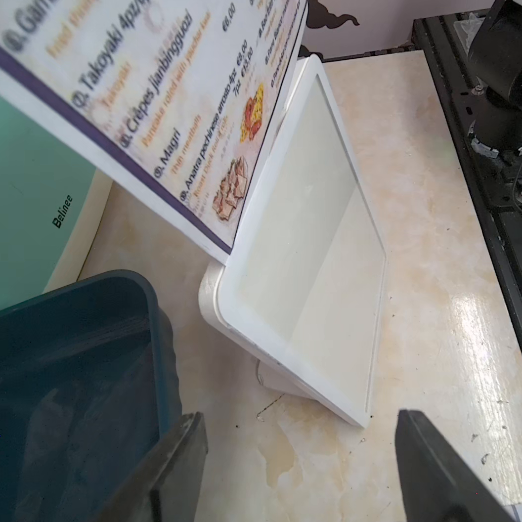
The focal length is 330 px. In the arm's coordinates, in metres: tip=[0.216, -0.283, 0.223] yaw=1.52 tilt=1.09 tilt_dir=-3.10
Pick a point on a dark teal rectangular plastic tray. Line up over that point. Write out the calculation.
Dark teal rectangular plastic tray: at (21, 416)
Spot straight below the gripper: (343, 472)
Gap right in the image ≈ -0.316 m
Gap up in the image ≈ 0.047 m
Image right, in the arm's axes = (cos(yaw), sin(yaw)) = (cos(1.52), sin(1.52)) = (0.051, 0.999)
Image up, in the arm's axes = (-sin(yaw), cos(yaw)) = (-0.999, 0.051)
Move = gap right × image right + gap up × image up = -0.316 × (0.051, 0.999) + 0.047 × (-0.999, 0.051) = (-0.063, -0.313) m
Target = tip + move = (0.216, -0.283) + (-0.063, -0.313) = (0.153, -0.596) m
Length of the move = √((-0.063)² + (-0.313)²) = 0.319 m
Lined up to begin with (within 0.02 m)? 0.319 ≥ 0.02, so no
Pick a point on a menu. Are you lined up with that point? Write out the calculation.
Menu: at (152, 48)
Spot straight below the gripper: (343, 472)
Gap right in the image ≈ -0.030 m
Gap up in the image ≈ 0.087 m
Image right, in the arm's axes = (cos(yaw), sin(yaw)) = (cos(1.52), sin(1.52)) = (0.051, 0.999)
Image up, in the arm's axes = (-sin(yaw), cos(yaw)) = (-0.999, 0.051)
Move = gap right × image right + gap up × image up = -0.030 × (0.051, 0.999) + 0.087 × (-0.999, 0.051) = (-0.088, -0.026) m
Target = tip + move = (0.216, -0.283) + (-0.088, -0.026) = (0.128, -0.309) m
Length of the move = √((-0.088)² + (-0.026)²) = 0.092 m
Lined up (within 0.02 m)? 0.092 ≥ 0.02, so no
